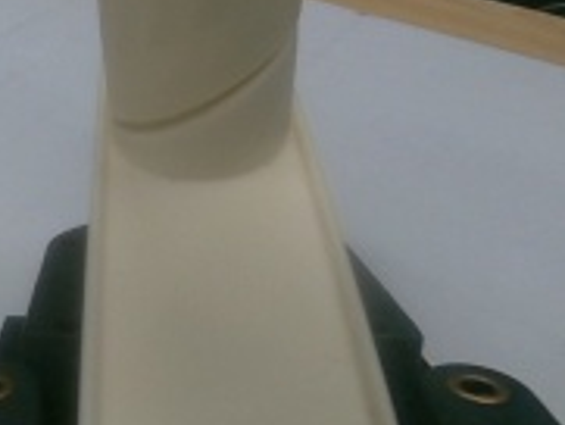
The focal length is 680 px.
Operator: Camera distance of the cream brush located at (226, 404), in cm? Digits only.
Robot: 7.3
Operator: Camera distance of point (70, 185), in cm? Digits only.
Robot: 21.1
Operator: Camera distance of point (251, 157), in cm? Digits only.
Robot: 10.9
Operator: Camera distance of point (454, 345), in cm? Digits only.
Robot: 18.3
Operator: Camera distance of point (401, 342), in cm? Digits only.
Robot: 8.6
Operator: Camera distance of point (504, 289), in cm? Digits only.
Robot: 20.2
